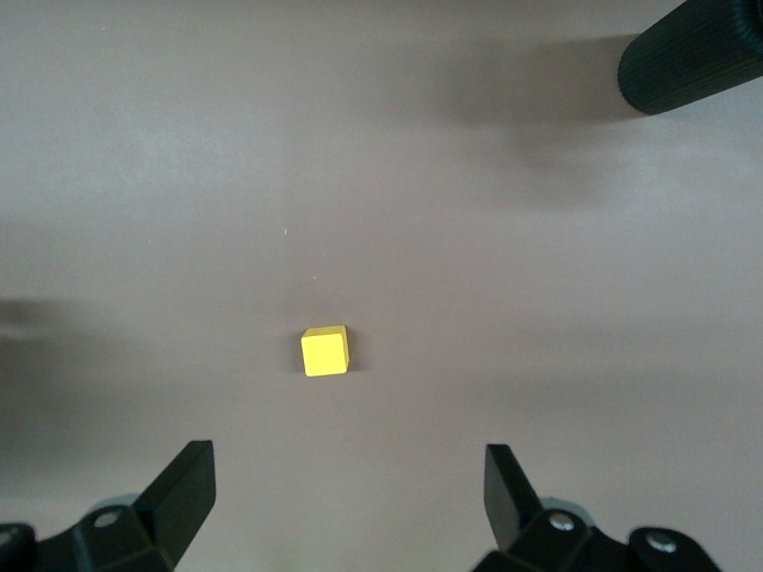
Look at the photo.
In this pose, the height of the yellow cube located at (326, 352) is 5.3 cm.
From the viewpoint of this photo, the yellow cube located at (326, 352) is 54.5 cm away.
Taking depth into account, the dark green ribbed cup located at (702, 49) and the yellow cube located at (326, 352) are 46.4 cm apart.
